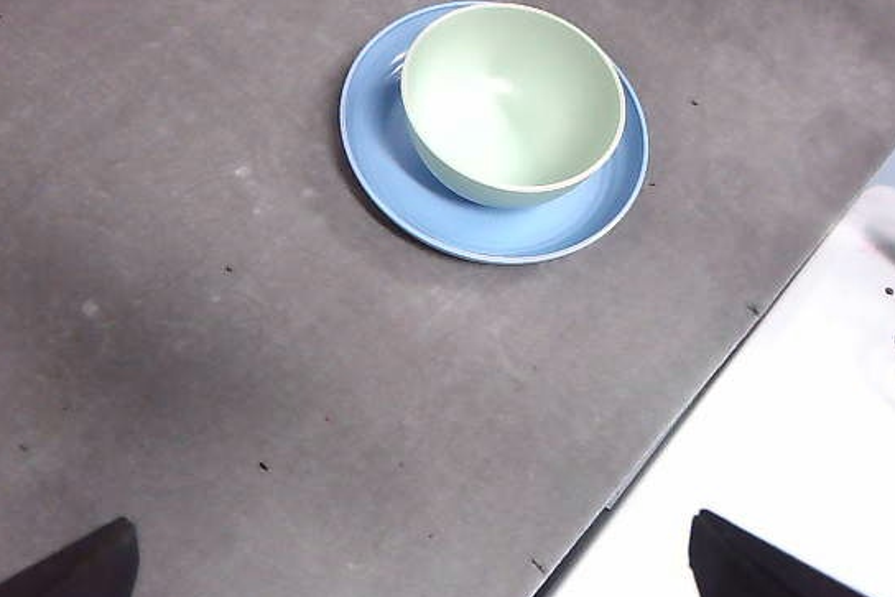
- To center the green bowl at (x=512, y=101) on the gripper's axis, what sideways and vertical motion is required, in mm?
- Right 63 millimeters, up 56 millimeters
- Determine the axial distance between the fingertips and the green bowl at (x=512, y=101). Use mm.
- Approx. 428 millimeters
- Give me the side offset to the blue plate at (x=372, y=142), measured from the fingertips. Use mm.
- Left 30 millimeters
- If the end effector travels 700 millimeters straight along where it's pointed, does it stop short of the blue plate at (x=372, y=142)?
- Nope
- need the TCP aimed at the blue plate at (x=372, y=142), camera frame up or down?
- Up
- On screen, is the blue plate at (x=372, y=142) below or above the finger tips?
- Above
